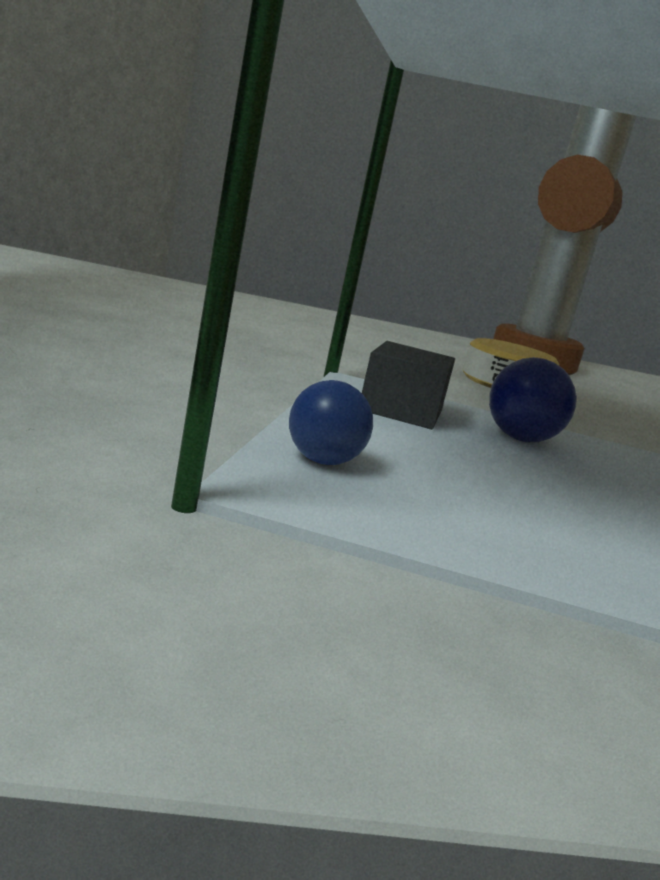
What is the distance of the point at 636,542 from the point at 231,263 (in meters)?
0.24

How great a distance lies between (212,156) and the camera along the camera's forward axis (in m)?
4.51

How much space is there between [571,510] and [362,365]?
31.0cm

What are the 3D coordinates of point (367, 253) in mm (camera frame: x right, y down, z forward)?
(199, -988, 4120)

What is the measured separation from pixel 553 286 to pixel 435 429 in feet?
1.38

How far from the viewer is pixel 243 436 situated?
42.8 cm

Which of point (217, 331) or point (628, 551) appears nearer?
point (217, 331)

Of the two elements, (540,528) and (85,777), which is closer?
(85,777)

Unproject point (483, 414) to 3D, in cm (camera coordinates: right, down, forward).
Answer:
(11.4, -1.9, 57.6)

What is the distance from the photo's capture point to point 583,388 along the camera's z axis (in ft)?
2.66

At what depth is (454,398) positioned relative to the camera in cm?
63.5

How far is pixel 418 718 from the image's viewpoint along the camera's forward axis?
0.725 feet

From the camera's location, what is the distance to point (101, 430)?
389mm

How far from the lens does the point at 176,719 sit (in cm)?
19.9

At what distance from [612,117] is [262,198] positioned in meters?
3.79

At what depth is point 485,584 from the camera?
30.5 centimetres

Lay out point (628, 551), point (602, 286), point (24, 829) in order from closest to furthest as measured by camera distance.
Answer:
point (24, 829) → point (628, 551) → point (602, 286)

